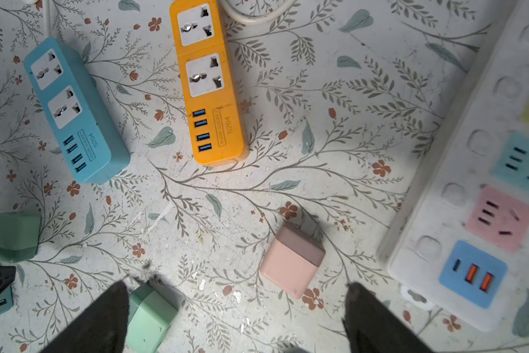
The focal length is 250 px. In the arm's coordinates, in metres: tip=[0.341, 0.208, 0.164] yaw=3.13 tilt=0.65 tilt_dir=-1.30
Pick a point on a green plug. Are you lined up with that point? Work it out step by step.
Green plug: at (150, 325)
Where the gripper would land, going straight down: (267, 234)
Error right in the image ~ -0.105 m
Error up in the image ~ -0.075 m
Image right, in the arm's axes = (cos(yaw), sin(yaw)) = (cos(3.13), sin(3.13)) = (-1.000, 0.012)
Image up, in the arm's axes = (-sin(yaw), cos(yaw)) = (-0.012, -1.000)
Move = error right * image right + error up * image up = -0.105 * (-1.000, 0.012) + (-0.075) * (-0.012, -1.000) = (0.106, 0.074) m
Target = tip + move = (0.341, 0.208) + (0.106, 0.074) = (0.447, 0.282) m
Length of the move = sqrt(0.106**2 + 0.074**2) = 0.129 m
Lined up (within 0.02 m)? 0.129 >= 0.02, so no
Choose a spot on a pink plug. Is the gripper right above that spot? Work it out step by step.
Pink plug: at (291, 264)
Where the gripper would land, going straight down: (267, 234)
Error right in the image ~ 0.022 m
Error up in the image ~ -0.019 m
Image right, in the arm's axes = (cos(yaw), sin(yaw)) = (cos(3.13), sin(3.13)) = (-1.000, 0.012)
Image up, in the arm's axes = (-sin(yaw), cos(yaw)) = (-0.012, -1.000)
Move = error right * image right + error up * image up = 0.022 * (-1.000, 0.012) + (-0.019) * (-0.012, -1.000) = (-0.022, 0.019) m
Target = tip + move = (0.341, 0.208) + (-0.022, 0.019) = (0.319, 0.227) m
Length of the move = sqrt((-0.022)**2 + 0.019**2) = 0.029 m
Lined up (within 0.02 m)? 0.029 >= 0.02, so no
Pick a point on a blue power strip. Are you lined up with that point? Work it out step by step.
Blue power strip: at (74, 109)
Where the gripper would land, going straight down: (267, 234)
Error right in the image ~ -0.198 m
Error up in the image ~ 0.119 m
Image right, in the arm's axes = (cos(yaw), sin(yaw)) = (cos(3.13), sin(3.13)) = (-1.000, 0.012)
Image up, in the arm's axes = (-sin(yaw), cos(yaw)) = (-0.012, -1.000)
Move = error right * image right + error up * image up = -0.198 * (-1.000, 0.012) + 0.119 * (-0.012, -1.000) = (0.197, -0.121) m
Target = tip + move = (0.341, 0.208) + (0.197, -0.121) = (0.538, 0.087) m
Length of the move = sqrt(0.197**2 + (-0.121)**2) = 0.231 m
Lined up (within 0.02 m)? 0.231 >= 0.02, so no
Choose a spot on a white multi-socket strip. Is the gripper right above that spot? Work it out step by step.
White multi-socket strip: at (511, 167)
Where the gripper would land, going straight down: (267, 234)
Error right in the image ~ 0.180 m
Error up in the image ~ 0.053 m
Image right, in the arm's axes = (cos(yaw), sin(yaw)) = (cos(3.13), sin(3.13)) = (-1.000, 0.012)
Image up, in the arm's axes = (-sin(yaw), cos(yaw)) = (-0.012, -1.000)
Move = error right * image right + error up * image up = 0.180 * (-1.000, 0.012) + 0.053 * (-0.012, -1.000) = (-0.181, -0.051) m
Target = tip + move = (0.341, 0.208) + (-0.181, -0.051) = (0.160, 0.157) m
Length of the move = sqrt((-0.181)**2 + (-0.051)**2) = 0.188 m
Lined up (within 0.02 m)? 0.188 >= 0.02, so no
